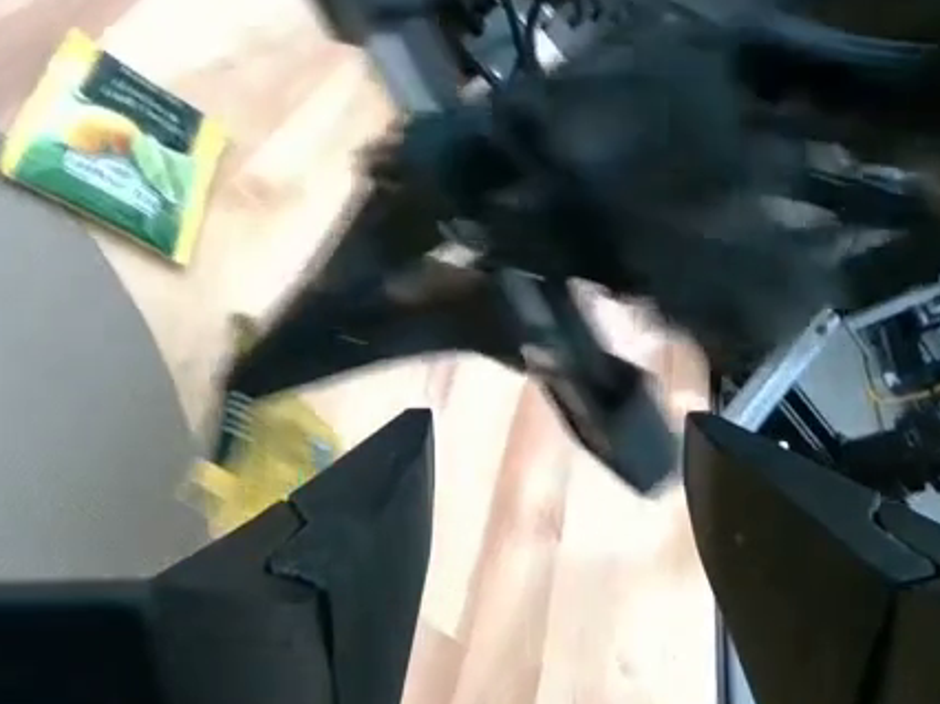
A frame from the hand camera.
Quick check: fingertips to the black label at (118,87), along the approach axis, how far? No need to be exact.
That'd be 19 cm.
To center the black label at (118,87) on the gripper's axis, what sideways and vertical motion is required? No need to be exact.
Jog 16 cm to the left and 5 cm up.
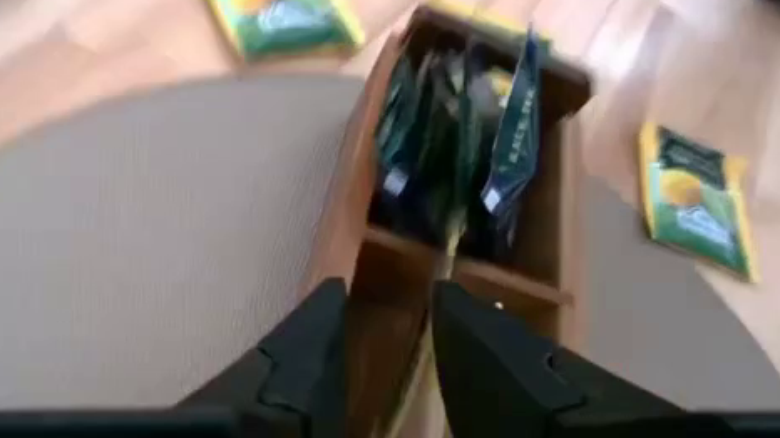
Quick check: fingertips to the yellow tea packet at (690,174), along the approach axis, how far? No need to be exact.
That'd be 17 cm.
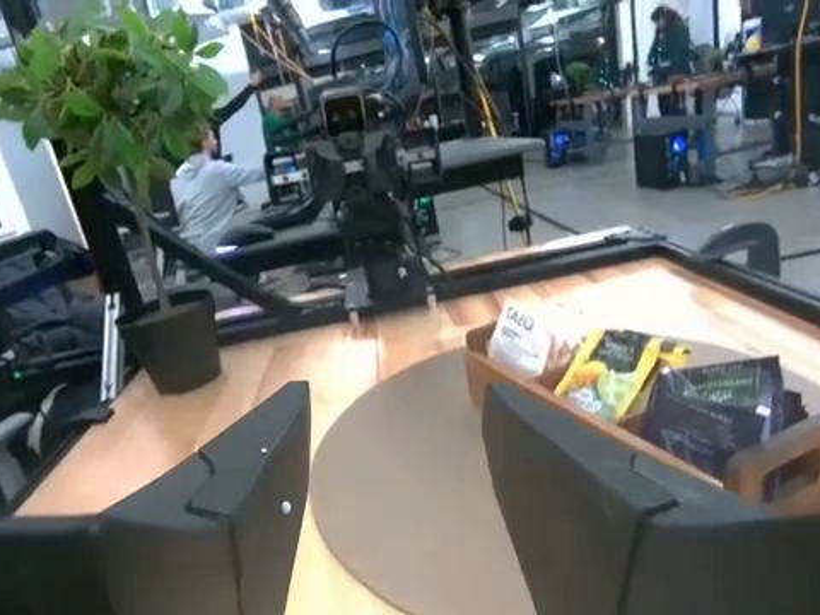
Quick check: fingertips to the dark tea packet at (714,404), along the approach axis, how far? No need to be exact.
That'd be 16 cm.
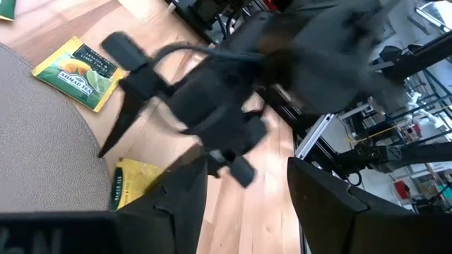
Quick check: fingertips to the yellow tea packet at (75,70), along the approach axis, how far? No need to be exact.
That'd be 15 cm.
